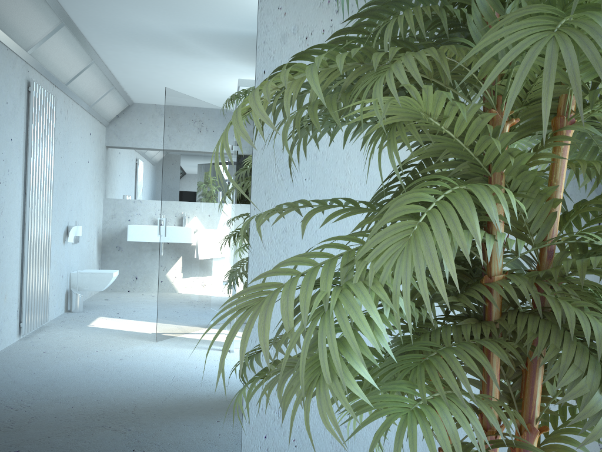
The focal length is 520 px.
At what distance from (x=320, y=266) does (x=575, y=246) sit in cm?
47

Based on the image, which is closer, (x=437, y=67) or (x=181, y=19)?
(x=437, y=67)

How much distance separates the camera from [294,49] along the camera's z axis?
188cm

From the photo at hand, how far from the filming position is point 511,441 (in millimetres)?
806

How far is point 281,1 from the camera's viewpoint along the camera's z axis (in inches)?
73.8

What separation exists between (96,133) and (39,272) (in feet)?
1.67

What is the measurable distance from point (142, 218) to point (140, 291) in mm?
254

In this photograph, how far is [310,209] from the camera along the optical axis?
1.90 m

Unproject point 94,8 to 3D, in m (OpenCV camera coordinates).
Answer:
(-0.71, -0.75, 1.79)

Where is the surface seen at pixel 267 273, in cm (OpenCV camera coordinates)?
(-5, 6, 71)

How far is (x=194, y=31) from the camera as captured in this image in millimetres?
1846

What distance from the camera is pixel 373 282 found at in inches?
25.7

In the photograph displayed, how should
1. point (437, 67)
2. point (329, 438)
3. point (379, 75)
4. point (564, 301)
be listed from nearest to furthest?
point (379, 75)
point (564, 301)
point (437, 67)
point (329, 438)

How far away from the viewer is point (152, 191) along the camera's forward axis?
6.01ft

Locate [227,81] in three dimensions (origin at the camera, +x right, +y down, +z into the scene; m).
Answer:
(-0.26, -0.52, 1.86)

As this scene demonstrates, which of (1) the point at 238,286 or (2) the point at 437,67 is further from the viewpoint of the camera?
(1) the point at 238,286

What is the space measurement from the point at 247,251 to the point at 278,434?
0.67m

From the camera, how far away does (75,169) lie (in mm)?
1791

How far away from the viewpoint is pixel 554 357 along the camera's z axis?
27.6 inches

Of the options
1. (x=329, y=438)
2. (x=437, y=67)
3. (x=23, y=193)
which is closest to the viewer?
(x=437, y=67)

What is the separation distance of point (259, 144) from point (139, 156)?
1.38 feet

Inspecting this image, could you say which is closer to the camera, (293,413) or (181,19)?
(293,413)

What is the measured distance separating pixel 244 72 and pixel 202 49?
17cm
